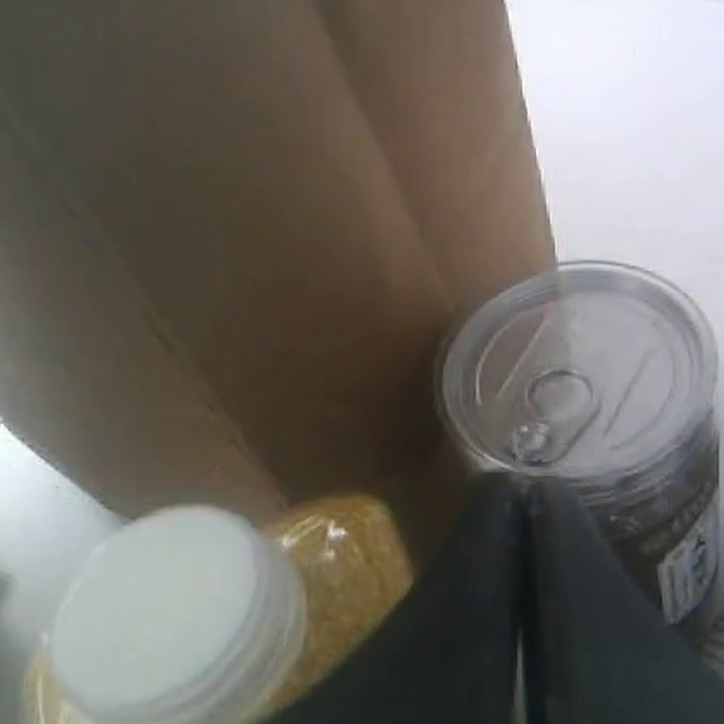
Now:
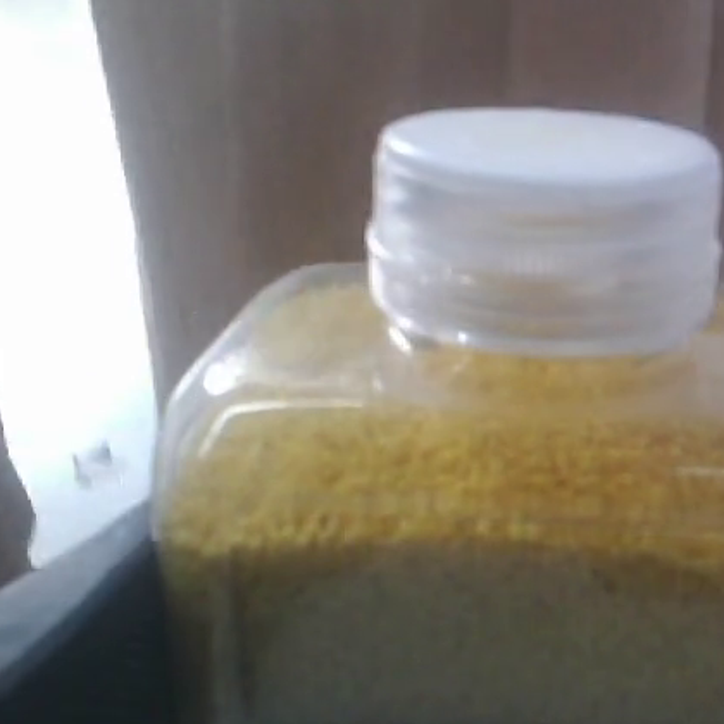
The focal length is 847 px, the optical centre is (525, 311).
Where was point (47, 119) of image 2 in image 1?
out of view
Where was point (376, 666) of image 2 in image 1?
out of view
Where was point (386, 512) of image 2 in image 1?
out of view
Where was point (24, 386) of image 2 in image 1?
out of view
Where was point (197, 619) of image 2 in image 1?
on the gripper
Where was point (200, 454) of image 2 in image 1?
moved
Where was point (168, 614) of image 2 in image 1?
on the gripper
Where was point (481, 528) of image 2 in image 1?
out of view
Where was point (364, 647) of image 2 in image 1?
out of view
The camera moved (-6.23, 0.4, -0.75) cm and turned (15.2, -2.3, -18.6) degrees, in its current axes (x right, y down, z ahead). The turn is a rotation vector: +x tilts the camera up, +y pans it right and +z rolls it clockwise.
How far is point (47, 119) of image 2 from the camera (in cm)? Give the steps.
Match in image 1: out of view, so can't triangulate
Depth by eye ≈ 78.9 cm
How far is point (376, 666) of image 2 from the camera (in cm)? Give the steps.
Match in image 1: out of view, so can't triangulate
Depth by eye ≈ 8.1 cm
